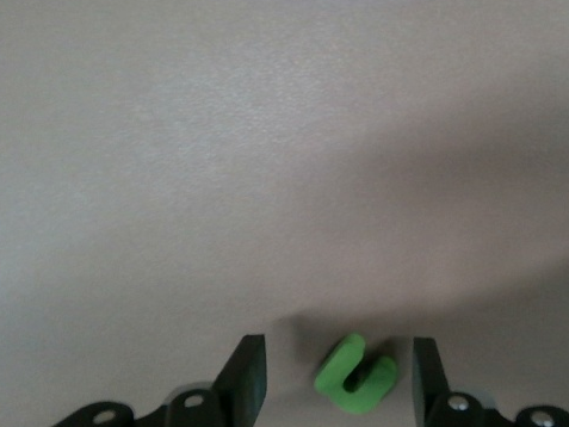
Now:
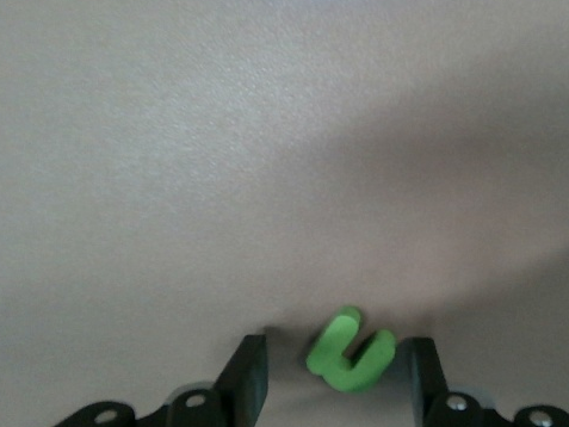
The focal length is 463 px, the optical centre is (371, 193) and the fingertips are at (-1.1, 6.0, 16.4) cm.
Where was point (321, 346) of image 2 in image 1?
[328, 369]
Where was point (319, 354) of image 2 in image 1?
[325, 376]
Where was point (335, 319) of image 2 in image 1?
[342, 343]
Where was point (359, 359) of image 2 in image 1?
[362, 383]
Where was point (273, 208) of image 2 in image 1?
[284, 215]
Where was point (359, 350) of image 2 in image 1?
[363, 373]
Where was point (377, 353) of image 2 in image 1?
[379, 378]
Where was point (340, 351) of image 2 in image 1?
[345, 375]
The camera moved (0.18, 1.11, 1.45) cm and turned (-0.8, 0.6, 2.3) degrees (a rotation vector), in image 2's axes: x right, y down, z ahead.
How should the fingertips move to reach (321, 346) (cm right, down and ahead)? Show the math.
Match in image 1: (328, 369)
Lens distortion: small
Without the rotation = (328, 369) rotated by (0.8, -0.6, -2.3) degrees = (330, 363)
Disparity in y = 363 - 346 = 17 px
Pixels from centre = 363 - 193 = 170 px
Depth = (focal length * move down - pixels from centre * move ahead) / disparity = (463 * 1.11 - 170 * 1.45) / 17 = (513.93 - 246.5) / 17 = 267.43 / 17 = 15.7 cm
Right of the camera = (x - centre x) * depth / focal length = (321 - 371) * 15.7 / 463 = -1.7 cm
Down from the camera = (y - centre y) * depth / focal length = (346 - 193) * 15.7 / 463 = 5.2 cm
From the fingertips = (right, down, depth) - fingertips = (-1.7, 5.2, 15.7) - (-1.1, 6.0, 16.4) = (-0.6, -0.8, -0.7) cm
Would the fingertips close on that exact spot? yes
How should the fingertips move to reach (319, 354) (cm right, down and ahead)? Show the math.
Match in image 1: (325, 376)
Lens distortion: small
Without the rotation = (325, 376) rotated by (0.8, -0.6, -2.3) degrees = (328, 371)
Disparity in y = 371 - 354 = 17 px
Pixels from centre = 371 - 193 = 178 px
Depth = (focal length * move down - pixels from centre * move ahead) / disparity = (463 * 1.11 - 178 * 1.45) / 17 = (513.93 - 258.1) / 17 = 255.83 / 17 = 15.0 cm
Right of the camera = (x - centre x) * depth / focal length = (319 - 371) * 15.0 / 463 = -1.7 cm
Down from the camera = (y - centre y) * depth / focal length = (354 - 193) * 15.0 / 463 = 5.2 cm
From the fingertips = (right, down, depth) - fingertips = (-1.7, 5.2, 15.0) - (-1.1, 6.0, 16.4) = (-0.6, -0.8, -1.4) cm
Would the fingertips close on that exact spot? yes
